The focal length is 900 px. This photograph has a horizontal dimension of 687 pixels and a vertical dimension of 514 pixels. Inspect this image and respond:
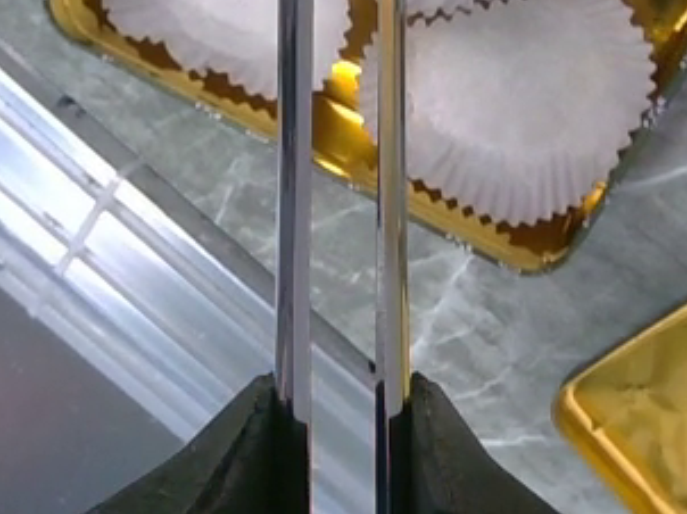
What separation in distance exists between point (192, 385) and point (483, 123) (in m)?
0.178

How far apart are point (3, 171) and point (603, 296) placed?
0.241m

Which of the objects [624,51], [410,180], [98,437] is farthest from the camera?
[98,437]

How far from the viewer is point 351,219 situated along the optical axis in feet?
1.068

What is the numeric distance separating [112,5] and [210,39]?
32 mm

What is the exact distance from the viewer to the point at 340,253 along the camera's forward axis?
33.3 centimetres

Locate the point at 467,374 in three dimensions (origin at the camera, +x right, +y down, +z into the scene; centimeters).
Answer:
(4.7, 4.5, 33.8)

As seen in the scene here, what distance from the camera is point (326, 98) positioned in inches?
10.99

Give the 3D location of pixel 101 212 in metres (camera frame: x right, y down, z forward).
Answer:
(-0.096, -0.018, 0.362)

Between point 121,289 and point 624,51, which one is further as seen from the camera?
point 121,289

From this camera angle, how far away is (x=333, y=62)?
0.272 metres

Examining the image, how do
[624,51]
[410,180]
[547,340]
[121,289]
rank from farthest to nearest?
[121,289]
[547,340]
[410,180]
[624,51]

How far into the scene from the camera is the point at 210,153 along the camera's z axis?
332 millimetres

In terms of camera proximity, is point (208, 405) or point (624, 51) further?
point (208, 405)

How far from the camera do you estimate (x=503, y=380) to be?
0.334 m

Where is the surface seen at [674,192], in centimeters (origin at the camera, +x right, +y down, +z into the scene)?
(10.5, -2.1, 28.2)

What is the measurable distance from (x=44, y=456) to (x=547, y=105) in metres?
0.302

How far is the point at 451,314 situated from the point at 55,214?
167mm

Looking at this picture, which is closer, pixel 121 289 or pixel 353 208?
pixel 353 208

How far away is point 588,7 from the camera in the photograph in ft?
0.779

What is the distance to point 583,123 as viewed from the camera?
0.262 m

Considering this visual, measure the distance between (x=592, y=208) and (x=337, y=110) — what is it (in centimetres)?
8.4

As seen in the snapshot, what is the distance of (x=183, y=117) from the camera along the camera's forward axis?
33.0 cm
